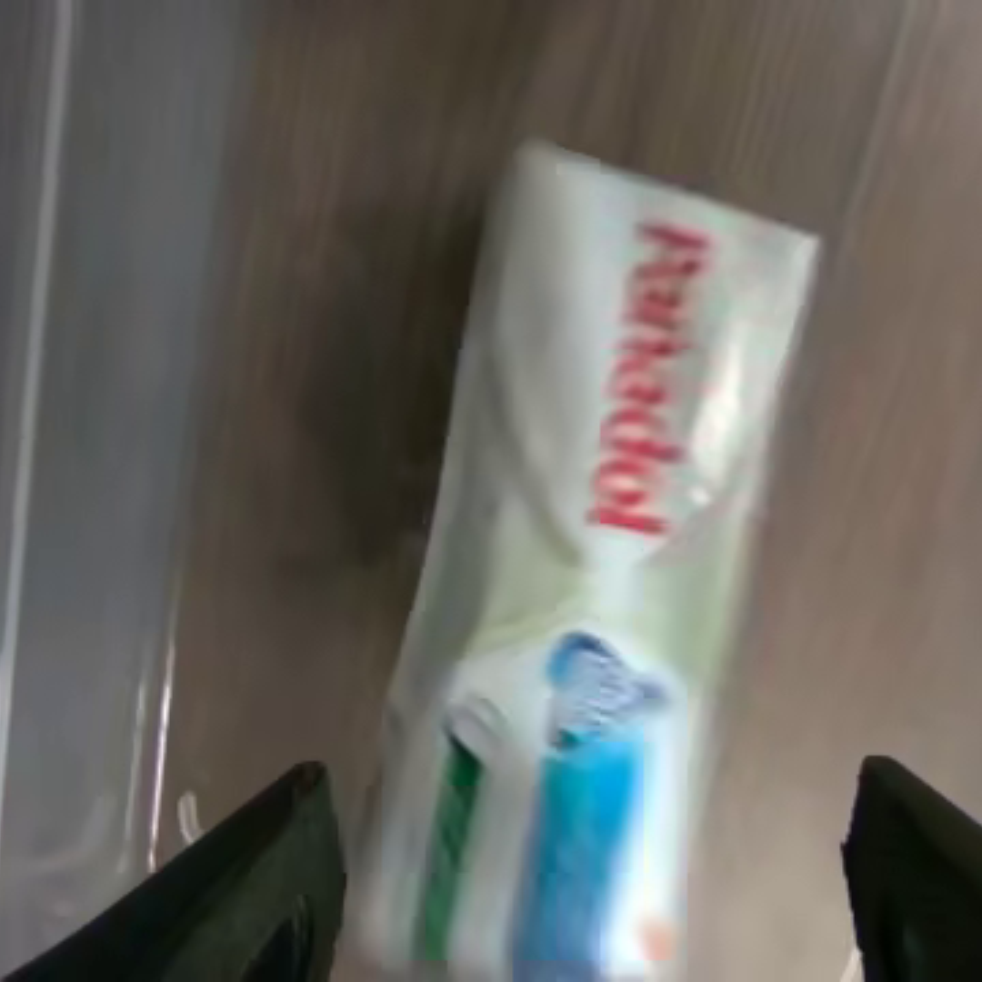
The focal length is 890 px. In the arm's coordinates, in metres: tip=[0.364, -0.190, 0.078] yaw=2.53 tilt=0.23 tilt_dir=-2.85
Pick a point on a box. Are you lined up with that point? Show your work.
Box: pixel (601, 546)
Spot straight below the gripper: (555, 623)
Gap right in the image ≈ 0.008 m
Gap up in the image ≈ 0.012 m
Image right, in the arm's axes = (cos(yaw), sin(yaw)) = (cos(2.53), sin(2.53)) = (-0.819, 0.574)
Image up, in the arm's axes = (-sin(yaw), cos(yaw)) = (-0.574, -0.819)
Move = gap right · image right + gap up · image up = 0.008 · (-0.819, 0.574) + 0.012 · (-0.574, -0.819) = (-0.013, -0.005) m
Target = tip + move = (0.364, -0.190) + (-0.013, -0.005) = (0.351, -0.195) m
Length of the move = √((-0.013)² + (-0.005)²) = 0.014 m
Lined up (within 0.02 m)? 0.014 < 0.02, so yes
